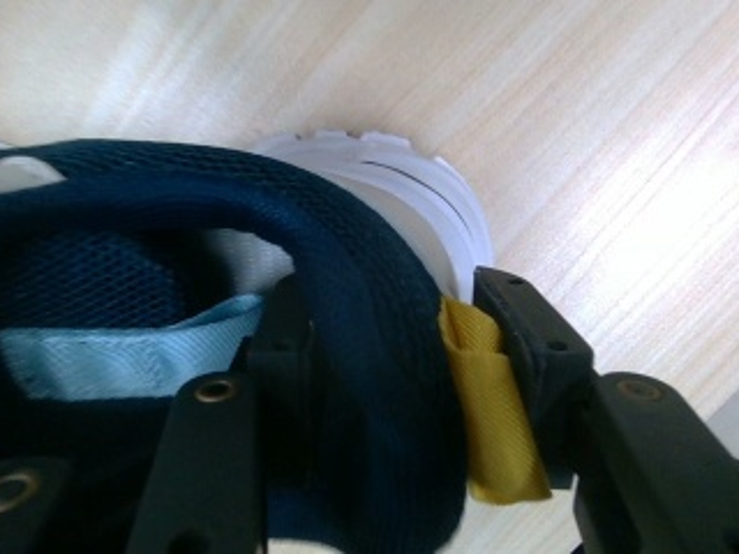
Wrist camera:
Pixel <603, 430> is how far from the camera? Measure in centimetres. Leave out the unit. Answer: 6.7
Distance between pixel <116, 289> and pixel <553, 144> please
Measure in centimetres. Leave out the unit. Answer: 13.4
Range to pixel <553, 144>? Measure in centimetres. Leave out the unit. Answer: 16.1
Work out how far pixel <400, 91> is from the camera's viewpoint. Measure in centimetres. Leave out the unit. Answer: 15.2
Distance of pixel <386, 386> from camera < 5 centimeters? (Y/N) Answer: N.
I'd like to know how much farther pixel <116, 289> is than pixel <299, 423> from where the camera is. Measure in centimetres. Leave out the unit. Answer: 3.9
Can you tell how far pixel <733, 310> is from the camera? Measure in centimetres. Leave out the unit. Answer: 18.3
